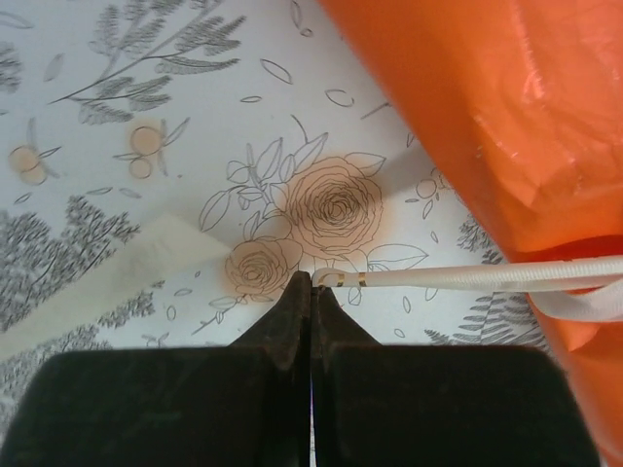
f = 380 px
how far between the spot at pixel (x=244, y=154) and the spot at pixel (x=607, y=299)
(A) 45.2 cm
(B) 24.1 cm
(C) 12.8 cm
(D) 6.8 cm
C

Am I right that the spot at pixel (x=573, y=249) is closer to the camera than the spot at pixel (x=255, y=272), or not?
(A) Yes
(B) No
A

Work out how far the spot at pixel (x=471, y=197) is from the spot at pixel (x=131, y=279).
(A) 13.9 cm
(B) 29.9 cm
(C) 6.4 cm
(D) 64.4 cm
A

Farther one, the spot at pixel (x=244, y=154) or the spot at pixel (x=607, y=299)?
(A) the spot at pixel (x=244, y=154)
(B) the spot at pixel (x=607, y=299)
A

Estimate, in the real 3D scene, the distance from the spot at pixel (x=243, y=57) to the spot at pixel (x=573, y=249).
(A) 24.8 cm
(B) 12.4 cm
B

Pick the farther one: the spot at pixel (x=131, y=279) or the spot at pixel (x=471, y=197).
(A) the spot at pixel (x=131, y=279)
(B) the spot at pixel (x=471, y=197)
A

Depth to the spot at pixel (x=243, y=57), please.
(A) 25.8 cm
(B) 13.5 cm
B

